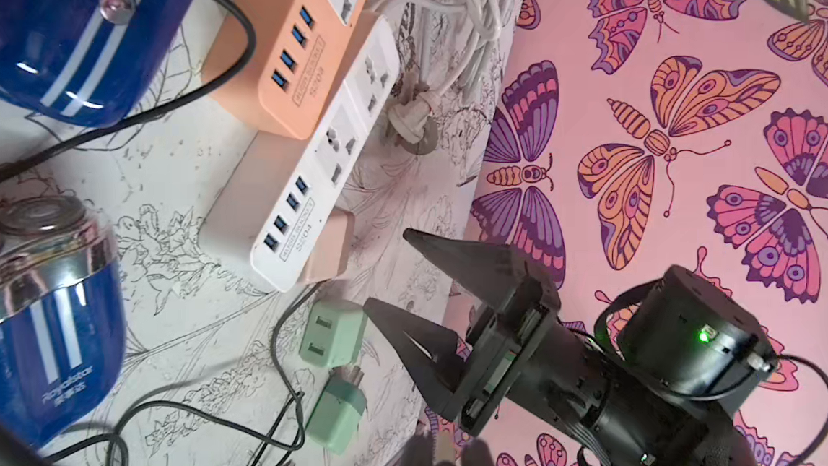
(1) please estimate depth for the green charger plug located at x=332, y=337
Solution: 13.3 in
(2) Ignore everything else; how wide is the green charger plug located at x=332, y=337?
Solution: 1.6 in
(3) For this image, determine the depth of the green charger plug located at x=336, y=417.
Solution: 14.9 in
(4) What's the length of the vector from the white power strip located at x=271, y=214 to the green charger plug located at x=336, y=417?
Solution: 8.4 in
